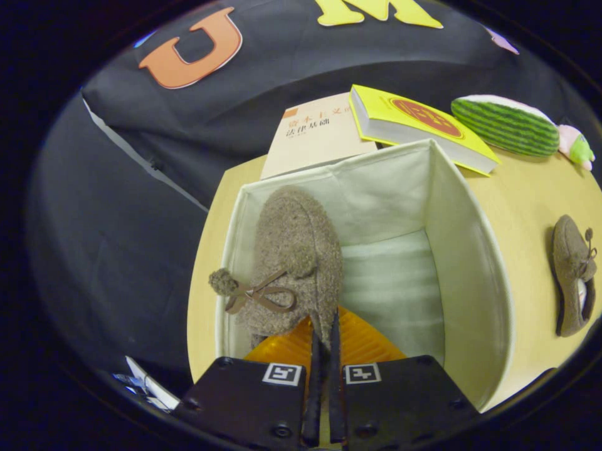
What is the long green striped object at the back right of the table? It looks like a soft green striped cushion or plush toy.
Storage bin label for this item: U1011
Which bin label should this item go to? The item should go to the bin labelled U1011.
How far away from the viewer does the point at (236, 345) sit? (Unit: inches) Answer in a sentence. The point at (236, 345) sits 5.0 inches from the camera.
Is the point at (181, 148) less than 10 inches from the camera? no
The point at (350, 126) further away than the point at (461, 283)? yes
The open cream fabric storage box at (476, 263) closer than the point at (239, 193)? yes
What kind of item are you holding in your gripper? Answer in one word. Shoe
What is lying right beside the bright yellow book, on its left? A pale book with Chinese writing
